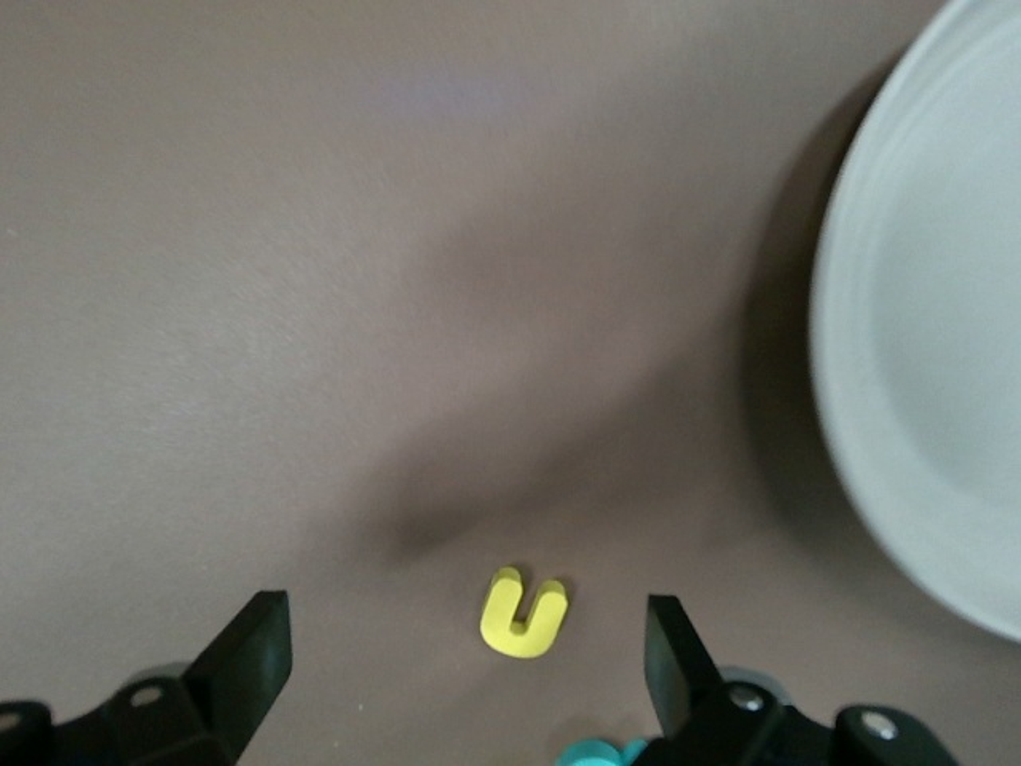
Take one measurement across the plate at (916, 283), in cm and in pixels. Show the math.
Real span ≈ 14.0 cm
Edges: (915, 42), (915, 581)
Span in the image = 581 − 42 = 539 px
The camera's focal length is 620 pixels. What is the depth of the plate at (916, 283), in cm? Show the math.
Depth = focal length × real span / span in the image = 620 × 14.0 / 539 = 16.1 cm
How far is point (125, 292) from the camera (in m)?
0.176
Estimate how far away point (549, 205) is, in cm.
17.3
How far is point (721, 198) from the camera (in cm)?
17.3
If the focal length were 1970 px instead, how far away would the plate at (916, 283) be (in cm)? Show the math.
Depth = focal length × real span / span in the image = 1970 × 14.0 / 539 = 51.2 cm
